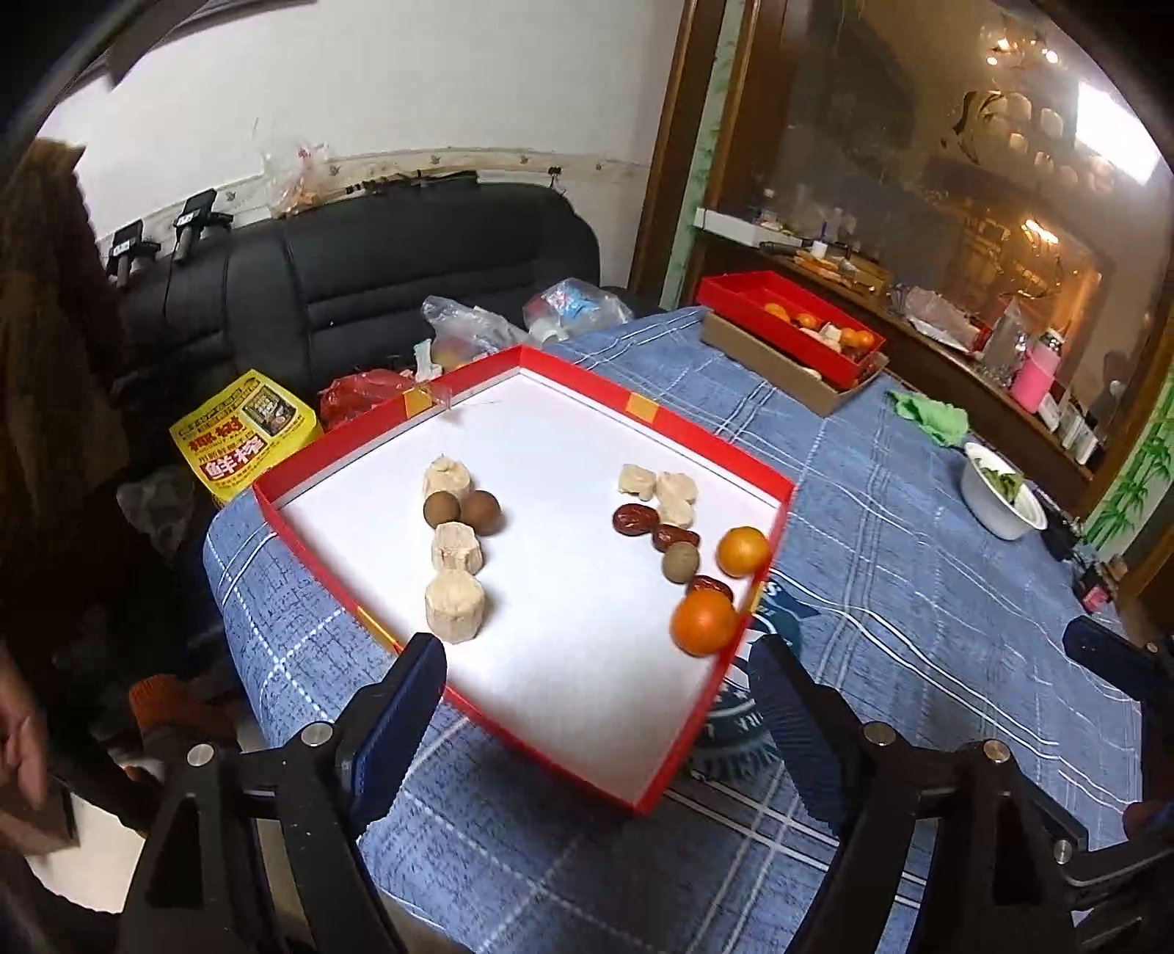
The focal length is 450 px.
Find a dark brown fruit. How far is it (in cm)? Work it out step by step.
Position in the image: (633, 518)
Edge pixels: (612, 519), (658, 519)
Size in pixels = 658 - 612 = 46 px
True size ≈ 2.8 cm
Depth = focal length · true size / size in pixels = 450 · 2.8 / 46 = 27.4 cm
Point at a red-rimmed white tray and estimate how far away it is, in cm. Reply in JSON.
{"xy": [572, 667], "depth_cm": 21.0}
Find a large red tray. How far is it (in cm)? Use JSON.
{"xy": [735, 296], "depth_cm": 50.4}
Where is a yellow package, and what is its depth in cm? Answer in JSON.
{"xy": [246, 428], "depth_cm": 61.1}
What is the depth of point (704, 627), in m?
0.214
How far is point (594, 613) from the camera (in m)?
0.234
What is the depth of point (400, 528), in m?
0.243
